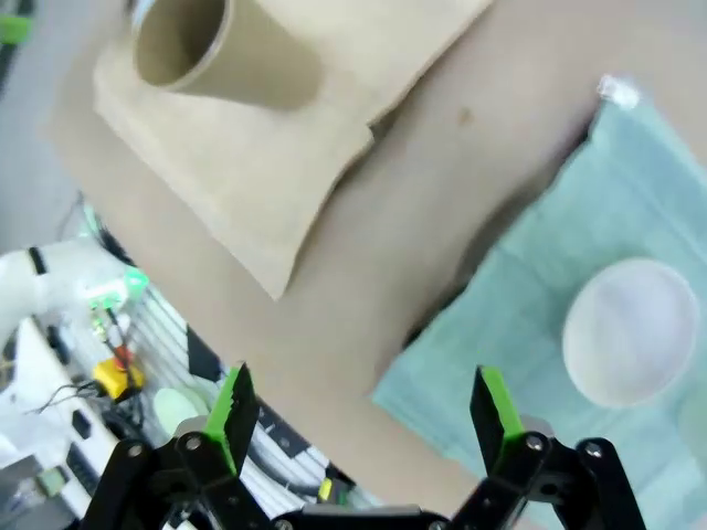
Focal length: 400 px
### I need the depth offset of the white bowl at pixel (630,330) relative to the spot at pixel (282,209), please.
-0.097 m

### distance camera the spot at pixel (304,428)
0.416 m

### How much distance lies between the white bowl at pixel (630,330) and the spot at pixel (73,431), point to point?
1.075 m

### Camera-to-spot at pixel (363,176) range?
0.347 m

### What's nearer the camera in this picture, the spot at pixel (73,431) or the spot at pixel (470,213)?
The spot at pixel (470,213)

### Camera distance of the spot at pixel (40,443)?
0.576 m

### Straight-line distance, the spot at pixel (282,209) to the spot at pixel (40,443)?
0.736 m

